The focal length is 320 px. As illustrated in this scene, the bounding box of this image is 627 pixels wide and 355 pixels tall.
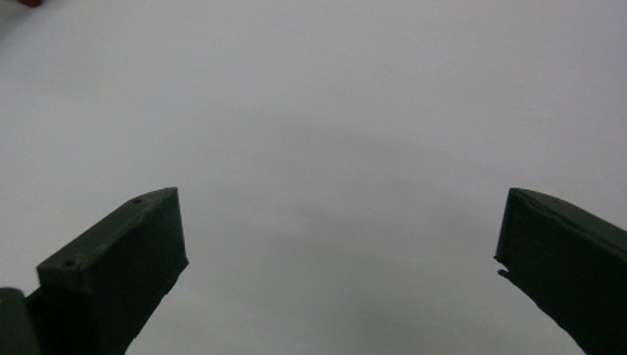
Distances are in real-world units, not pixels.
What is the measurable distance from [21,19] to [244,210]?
23.3 cm

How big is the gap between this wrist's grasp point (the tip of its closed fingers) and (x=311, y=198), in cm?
4.9

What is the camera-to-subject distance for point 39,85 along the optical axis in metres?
0.201

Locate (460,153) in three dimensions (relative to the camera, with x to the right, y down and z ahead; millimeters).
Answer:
(80, -13, 173)

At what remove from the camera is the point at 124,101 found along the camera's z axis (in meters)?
0.193

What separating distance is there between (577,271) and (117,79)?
0.240 meters

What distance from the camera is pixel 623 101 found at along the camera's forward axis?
0.623 feet

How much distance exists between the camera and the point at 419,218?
0.155 metres

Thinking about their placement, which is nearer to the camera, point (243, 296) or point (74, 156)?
point (243, 296)

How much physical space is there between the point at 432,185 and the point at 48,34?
275mm

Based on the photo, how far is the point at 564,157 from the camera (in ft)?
0.560

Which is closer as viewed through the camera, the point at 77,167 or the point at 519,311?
the point at 519,311

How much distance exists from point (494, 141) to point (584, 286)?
0.418ft

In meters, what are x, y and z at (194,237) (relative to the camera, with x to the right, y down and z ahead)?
(-0.056, 0.028, 0.151)

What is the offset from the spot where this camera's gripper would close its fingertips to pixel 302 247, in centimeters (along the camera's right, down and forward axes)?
(-1.4, 2.6, 3.6)

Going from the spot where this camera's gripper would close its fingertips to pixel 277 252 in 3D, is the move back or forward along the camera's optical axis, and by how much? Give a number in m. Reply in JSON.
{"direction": "forward", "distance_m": 0.035}

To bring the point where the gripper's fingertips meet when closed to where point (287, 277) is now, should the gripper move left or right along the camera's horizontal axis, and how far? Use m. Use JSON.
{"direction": "left", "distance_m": 0.020}

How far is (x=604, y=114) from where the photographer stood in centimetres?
18.5

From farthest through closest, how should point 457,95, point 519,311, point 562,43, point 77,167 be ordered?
point 562,43
point 457,95
point 77,167
point 519,311

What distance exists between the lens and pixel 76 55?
21.4cm

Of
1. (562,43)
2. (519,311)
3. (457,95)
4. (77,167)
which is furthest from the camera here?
(562,43)

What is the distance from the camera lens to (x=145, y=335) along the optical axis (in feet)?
0.428

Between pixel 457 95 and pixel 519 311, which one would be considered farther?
pixel 457 95

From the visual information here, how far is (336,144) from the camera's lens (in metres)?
0.177

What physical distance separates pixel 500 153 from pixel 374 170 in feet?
0.229

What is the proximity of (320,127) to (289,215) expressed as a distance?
55 mm

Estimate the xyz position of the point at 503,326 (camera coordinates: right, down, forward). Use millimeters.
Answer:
(78, 61, 131)
